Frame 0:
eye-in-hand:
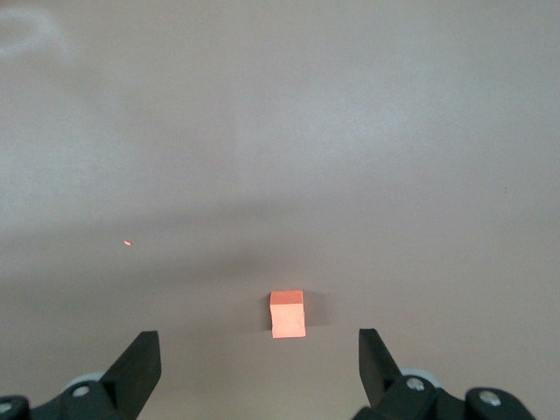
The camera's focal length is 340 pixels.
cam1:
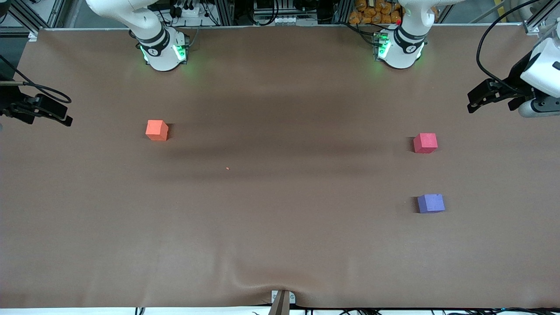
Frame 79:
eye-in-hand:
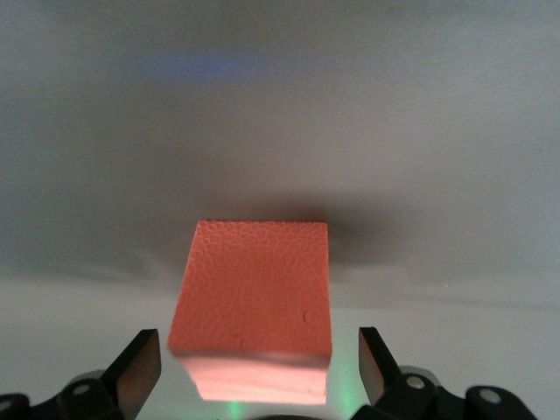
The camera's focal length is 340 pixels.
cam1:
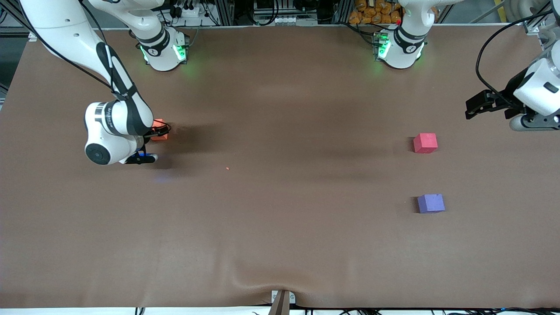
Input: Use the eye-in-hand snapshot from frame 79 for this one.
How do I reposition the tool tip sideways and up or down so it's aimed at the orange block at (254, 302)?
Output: left 0 millimeters, then up 30 millimeters
